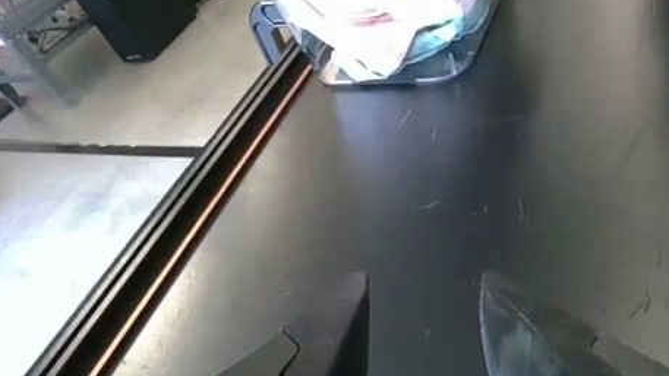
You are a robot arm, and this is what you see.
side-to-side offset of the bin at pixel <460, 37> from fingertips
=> Right by 1.9 in.
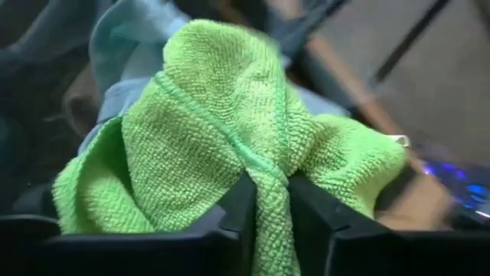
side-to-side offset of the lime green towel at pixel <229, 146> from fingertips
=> Left by 0.7 in.
